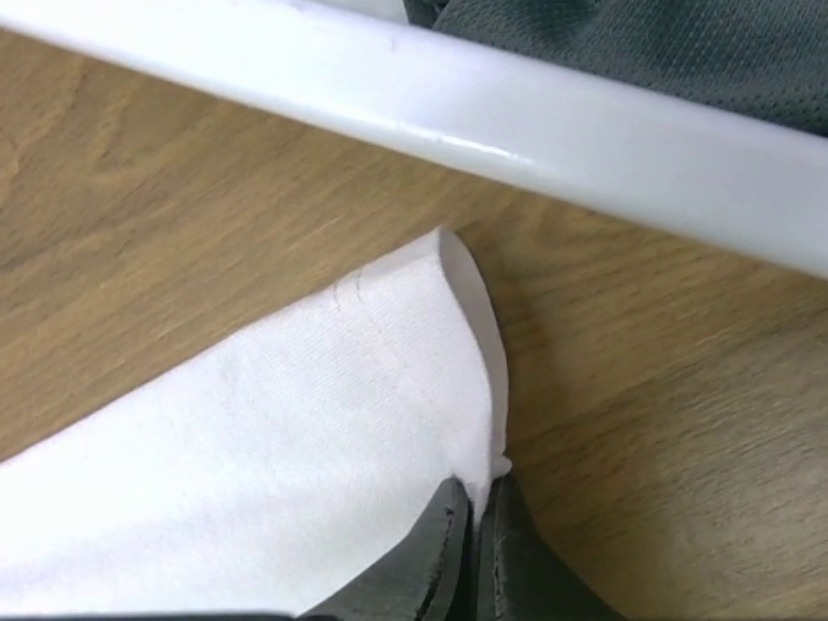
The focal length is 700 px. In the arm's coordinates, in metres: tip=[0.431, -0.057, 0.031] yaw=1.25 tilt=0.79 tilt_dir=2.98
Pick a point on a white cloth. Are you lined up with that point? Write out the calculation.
White cloth: at (253, 477)
Going straight down, the gripper lands at: (485, 490)
Gap right in the image ≈ -0.052 m
Gap up in the image ≈ 0.003 m
Image right, in the arm's axes = (cos(yaw), sin(yaw)) = (cos(1.25), sin(1.25)) = (0.315, 0.949)
Image up, in the arm's axes = (-sin(yaw), cos(yaw)) = (-0.949, 0.315)
Move = gap right × image right + gap up × image up = -0.052 × (0.315, 0.949) + 0.003 × (-0.949, 0.315) = (-0.019, -0.048) m
Target = tip + move = (0.431, -0.057) + (-0.019, -0.048) = (0.412, -0.105) m
Length of the move = √((-0.019)² + (-0.048)²) = 0.052 m
Lined up (within 0.02 m)? 0.052 ≥ 0.02, so no
